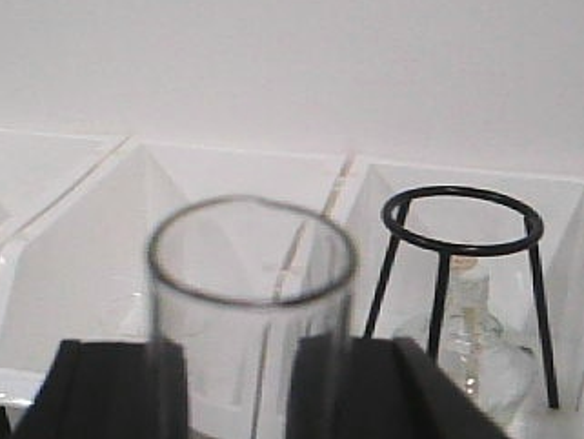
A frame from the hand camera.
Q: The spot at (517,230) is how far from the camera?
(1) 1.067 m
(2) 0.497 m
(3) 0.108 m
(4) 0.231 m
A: 2
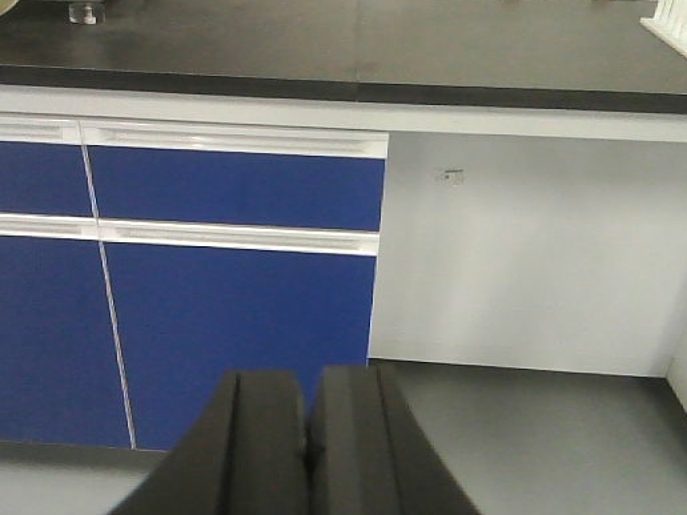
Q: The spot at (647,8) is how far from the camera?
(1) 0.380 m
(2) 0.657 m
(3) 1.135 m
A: 3
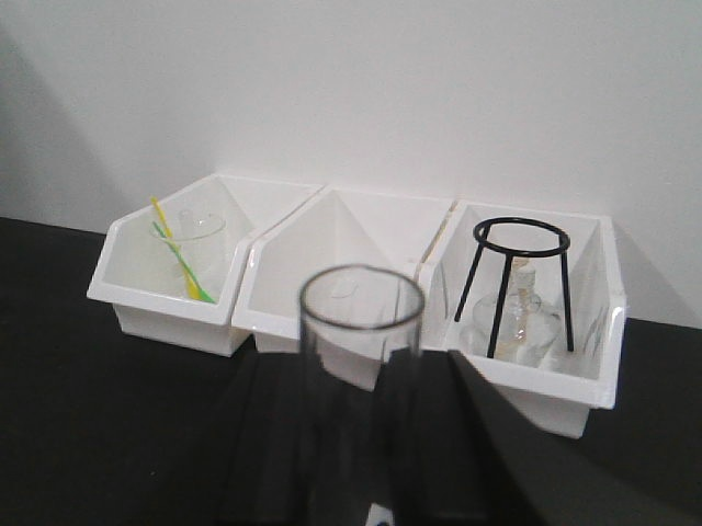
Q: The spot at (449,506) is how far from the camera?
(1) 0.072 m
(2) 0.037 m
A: 1
